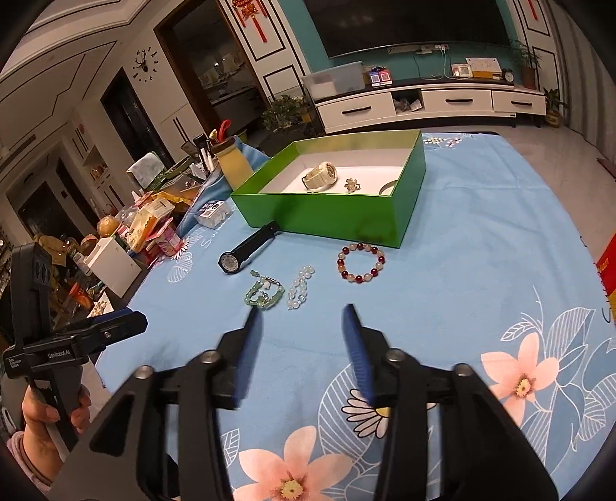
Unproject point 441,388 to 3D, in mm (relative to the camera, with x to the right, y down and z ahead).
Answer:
(47, 47, 61)

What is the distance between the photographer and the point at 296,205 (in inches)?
12.14

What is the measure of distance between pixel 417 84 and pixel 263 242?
176.3 centimetres

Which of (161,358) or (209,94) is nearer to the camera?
(161,358)

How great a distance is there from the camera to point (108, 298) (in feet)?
1.57

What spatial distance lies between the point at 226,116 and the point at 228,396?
3536mm

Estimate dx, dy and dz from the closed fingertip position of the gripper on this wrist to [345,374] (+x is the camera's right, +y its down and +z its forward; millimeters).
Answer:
(35, 73, 57)

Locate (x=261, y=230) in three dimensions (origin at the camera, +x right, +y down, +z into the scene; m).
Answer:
(-0.066, -0.031, 0.359)

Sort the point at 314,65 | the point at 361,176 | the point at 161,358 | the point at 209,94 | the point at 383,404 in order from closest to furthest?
the point at 383,404, the point at 161,358, the point at 361,176, the point at 314,65, the point at 209,94

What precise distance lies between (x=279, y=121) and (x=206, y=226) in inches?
69.59

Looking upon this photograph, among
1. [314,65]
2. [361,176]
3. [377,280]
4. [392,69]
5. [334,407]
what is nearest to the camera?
[334,407]

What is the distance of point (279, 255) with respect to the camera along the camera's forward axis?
33.8cm

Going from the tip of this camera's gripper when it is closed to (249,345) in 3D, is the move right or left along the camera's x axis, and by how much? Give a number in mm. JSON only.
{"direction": "left", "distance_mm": 24}

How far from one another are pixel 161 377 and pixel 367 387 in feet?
0.24

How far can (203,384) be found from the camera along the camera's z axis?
0.200ft

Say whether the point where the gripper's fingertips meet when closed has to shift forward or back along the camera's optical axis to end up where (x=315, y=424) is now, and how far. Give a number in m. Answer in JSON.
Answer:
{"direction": "forward", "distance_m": 0.032}

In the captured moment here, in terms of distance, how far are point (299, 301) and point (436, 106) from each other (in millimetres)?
1866

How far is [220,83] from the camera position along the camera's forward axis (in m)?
3.25

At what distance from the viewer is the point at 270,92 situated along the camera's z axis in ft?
6.16

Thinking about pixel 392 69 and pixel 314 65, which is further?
pixel 314 65

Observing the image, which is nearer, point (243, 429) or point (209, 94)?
point (243, 429)

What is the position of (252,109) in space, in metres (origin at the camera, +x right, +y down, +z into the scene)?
(-0.845, -2.309, 3.318)

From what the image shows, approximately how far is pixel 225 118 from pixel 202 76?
4.416 feet

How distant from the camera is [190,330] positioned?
29.2 centimetres

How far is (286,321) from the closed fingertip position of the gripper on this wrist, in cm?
13.1

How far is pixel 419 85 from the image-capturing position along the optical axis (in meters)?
1.27

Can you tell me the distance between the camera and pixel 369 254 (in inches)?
10.93
